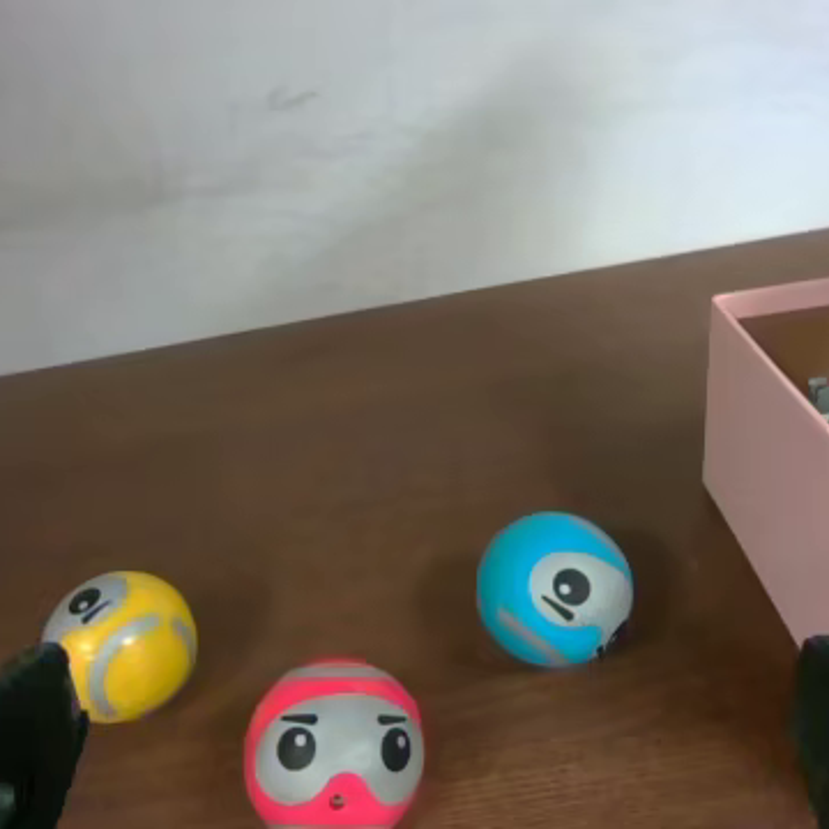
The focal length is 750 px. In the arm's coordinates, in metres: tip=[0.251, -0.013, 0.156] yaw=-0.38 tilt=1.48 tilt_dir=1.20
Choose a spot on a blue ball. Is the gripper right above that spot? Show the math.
Blue ball: at (556, 583)
Going straight down, the gripper lands: below the image
Offset right in the image ≈ 0.024 m
Offset up in the image ≈ 0.130 m
Image right, in the arm's axes = (cos(yaw), sin(yaw)) = (cos(-0.38), sin(-0.38)) = (0.929, -0.371)
Image up, in the arm's axes = (-sin(yaw), cos(yaw)) = (0.371, 0.929)
Move = offset right × image right + offset up × image up = 0.024 × (0.929, -0.371) + 0.130 × (0.371, 0.929) = (0.071, 0.112) m
New position = tip + move = (0.251, -0.013) + (0.071, 0.112) = (0.322, 0.099) m
Distance to move = √(0.071² + 0.112²) = 0.133 m
Lined up (within 0.02 m)? 0.133 ≥ 0.02, so no
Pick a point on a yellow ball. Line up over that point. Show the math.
Yellow ball: at (120, 622)
Going straight down, the gripper lands: below the image
Offset right in the image ≈ -0.137 m
Offset up in the image ≈ 0.133 m
Image right, in the arm's axes = (cos(yaw), sin(yaw)) = (cos(-0.38), sin(-0.38)) = (0.929, -0.371)
Image up, in the arm's axes = (-sin(yaw), cos(yaw)) = (0.371, 0.929)
Move = offset right × image right + offset up × image up = -0.137 × (0.929, -0.371) + 0.133 × (0.371, 0.929) = (-0.078, 0.174) m
New position = tip + move = (0.251, -0.013) + (-0.078, 0.174) = (0.173, 0.161) m
Distance to move = √((-0.078)² + 0.174²) = 0.191 m
Already lined up (within 0.02 m)? 0.191 ≥ 0.02, so no
